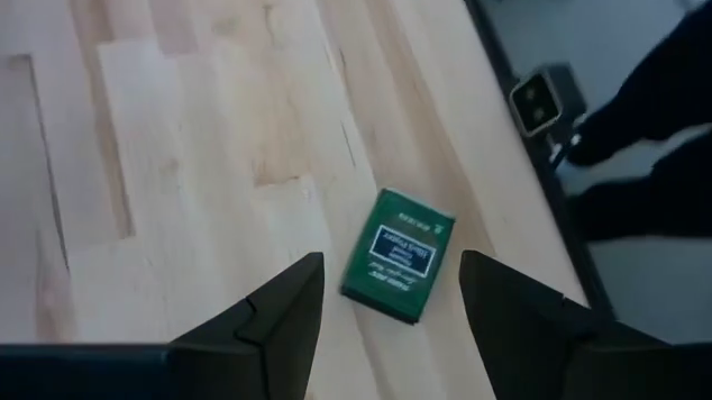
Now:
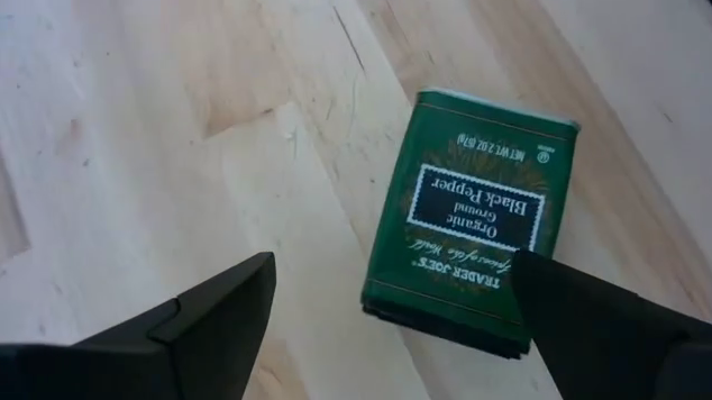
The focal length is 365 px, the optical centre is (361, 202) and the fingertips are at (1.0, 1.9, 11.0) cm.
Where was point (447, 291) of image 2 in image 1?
[383, 289]
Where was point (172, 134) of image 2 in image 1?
[235, 181]
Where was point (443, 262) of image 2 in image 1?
[383, 275]
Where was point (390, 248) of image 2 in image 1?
[359, 264]
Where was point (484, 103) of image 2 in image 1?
[414, 201]
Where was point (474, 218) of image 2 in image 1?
[401, 255]
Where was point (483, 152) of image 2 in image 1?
[410, 223]
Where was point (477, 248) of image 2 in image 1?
[401, 270]
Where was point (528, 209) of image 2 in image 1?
[427, 255]
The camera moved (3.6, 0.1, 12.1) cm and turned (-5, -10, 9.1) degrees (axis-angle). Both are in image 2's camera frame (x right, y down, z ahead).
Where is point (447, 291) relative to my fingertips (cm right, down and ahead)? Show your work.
Match in image 1: (383, 289)
Lens distortion: small
With the camera's turn undone = (383, 289) rotated by (5, 10, -9.1) degrees = (458, 248)
Parallax in y = 248 - 291 = -43 px
Pixels from centre = 248 - 202 = 46 px
Depth = (focal length × move down - pixels from centre × move ahead) / parallax = (365 × 0.1 - 46 × 12.1) / (-43) = (36.5 - 556.6) / (-43) = -520.1 / (-43) = 12.1 cm
Right of the camera = (x - centre x) × depth / focal length = (447 - 361) × 12.1 / 365 = 2.9 cm
Down from the camera = (y - centre y) × depth / focal length = (291 - 202) × 12.1 / 365 = 3.0 cm
Offset = (right, down, depth) - fingertips = (2.9, 3.0, 12.1) - (1.0, 1.9, 11.0) = (1.9, 1.1, 1.1) cm
Would closing now pinch that exact spot? maybe
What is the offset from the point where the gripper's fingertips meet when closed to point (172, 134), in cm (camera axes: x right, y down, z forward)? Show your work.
Match in image 1: (235, 181)
Lens distortion: small
With the camera's turn undone = (235, 181) rotated by (5, 10, -9.1) degrees = (298, 165)
Parallax in x = 298 - 172 = 126 px
Pixels from centre = 298 - 361 = -63 px
Depth = (focal length × move right - pixels from centre × move ahead) / parallax = (365 × 3.6 - (-63) × 12.1) / 126 = (1314 - (-762.3)) / 126 = 2076.3 / 126 = 16.5 cm
Right of the camera = (x - centre x) × depth / focal length = (172 - 361) × 16.5 / 365 = -8.5 cm
Down from the camera = (y - centre y) × depth / focal length = (134 - 202) × 16.5 / 365 = -3.1 cm
Offset = (right, down, depth) - fingertips = (-8.5, -3.1, 16.5) - (1.0, 1.9, 11.0) = (-9.5, -5.0, 5.5) cm
Would closing now pinch that exact spot? no
